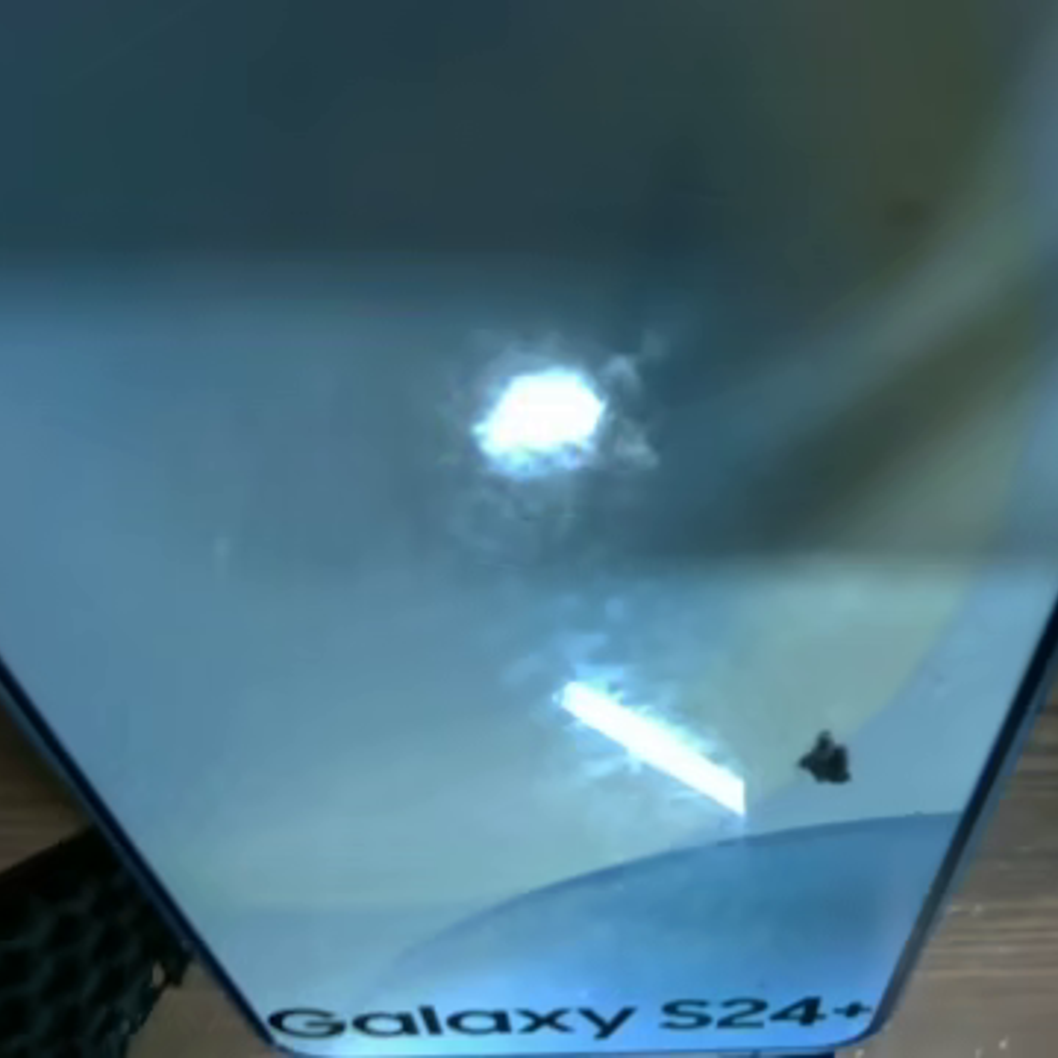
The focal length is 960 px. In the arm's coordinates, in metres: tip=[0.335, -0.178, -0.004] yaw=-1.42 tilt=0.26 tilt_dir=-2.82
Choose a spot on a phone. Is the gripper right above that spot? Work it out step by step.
Phone: at (483, 395)
Going straight down, the gripper lands at: (616, 868)
Gap right in the image ~ -0.008 m
Gap up in the image ~ 0.059 m
Image right, in the arm's axes = (cos(yaw), sin(yaw)) = (cos(-1.42), sin(-1.42)) = (0.150, -0.989)
Image up, in the arm's axes = (-sin(yaw), cos(yaw)) = (0.989, 0.150)
Move = gap right * image right + gap up * image up = -0.008 * (0.150, -0.989) + 0.059 * (0.989, 0.150) = (0.057, 0.017) m
New position = tip + move = (0.335, -0.178) + (0.057, 0.017) = (0.392, -0.161) m
Length of the move = sqrt(0.057**2 + 0.017**2) = 0.059 m
Lined up (within 0.02 m)? 0.059 >= 0.02, so no
